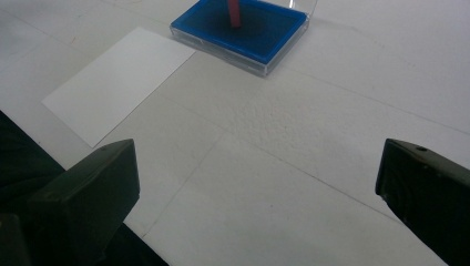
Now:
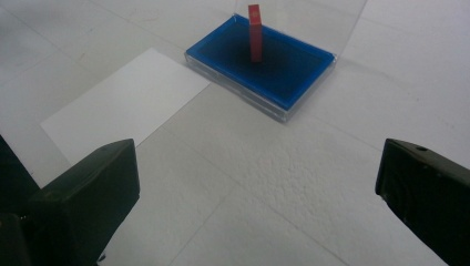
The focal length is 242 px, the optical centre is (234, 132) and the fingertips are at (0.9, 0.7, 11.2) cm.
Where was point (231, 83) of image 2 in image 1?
[214, 48]
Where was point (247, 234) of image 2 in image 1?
[237, 169]
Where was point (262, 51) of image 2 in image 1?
[240, 17]
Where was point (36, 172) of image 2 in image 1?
[42, 141]
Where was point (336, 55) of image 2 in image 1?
[308, 14]
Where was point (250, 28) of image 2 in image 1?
out of view
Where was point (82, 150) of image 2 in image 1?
[83, 119]
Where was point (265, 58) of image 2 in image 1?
[244, 22]
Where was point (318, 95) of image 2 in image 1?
[295, 51]
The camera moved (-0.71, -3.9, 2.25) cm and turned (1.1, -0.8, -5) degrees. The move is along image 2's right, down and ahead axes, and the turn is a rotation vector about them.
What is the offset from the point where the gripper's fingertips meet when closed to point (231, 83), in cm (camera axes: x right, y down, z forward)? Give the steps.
In image 1: (214, 48)
Lens distortion: small
Without the rotation = (214, 48) rotated by (-1.1, 0.8, 5) degrees = (225, 52)
Shift in y = 52 - 83 = -31 px
Pixels from centre = 52 - 132 = -80 px
Depth = (focal length * move down - pixels from centre * move ahead) / shift = (242 * (-3.9) - (-80) * 2.25) / (-31) = (-943.8 - (-180)) / (-31) = -763.8 / (-31) = 24.6 cm
Right of the camera = (x - centre x) * depth / focal length = (231 - 234) * 24.6 / 242 = -0.3 cm
Down from the camera = (y - centre y) * depth / focal length = (83 - 132) * 24.6 / 242 = -5.0 cm
From the fingertips = (right, down, depth) - fingertips = (-0.3, -5.0, 24.6) - (0.9, 0.7, 11.2) = (-1.2, -5.7, 13.4) cm
If I closed now, would that point be between the fingertips? no
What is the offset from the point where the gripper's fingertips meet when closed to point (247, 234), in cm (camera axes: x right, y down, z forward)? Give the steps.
In image 1: (237, 169)
Lens distortion: small
Without the rotation = (237, 169) rotated by (-1.1, 0.8, 5) degrees = (237, 174)
Shift in y = 174 - 234 = -60 px
Pixels from centre = 174 - 132 = 42 px
Depth = (focal length * move down - pixels from centre * move ahead) / shift = (242 * (-3.9) - 42 * 2.25) / (-60) = (-943.8 - 94.5) / (-60) = -1038.3 / (-60) = 17.3 cm
Right of the camera = (x - centre x) * depth / focal length = (247 - 234) * 17.3 / 242 = 0.9 cm
Down from the camera = (y - centre y) * depth / focal length = (234 - 132) * 17.3 / 242 = 7.3 cm
From the fingertips = (right, down, depth) - fingertips = (0.9, 7.3, 17.3) - (0.9, 0.7, 11.2) = (0.0, 6.6, 6.1) cm
If I closed now, would that point be between the fingertips? no
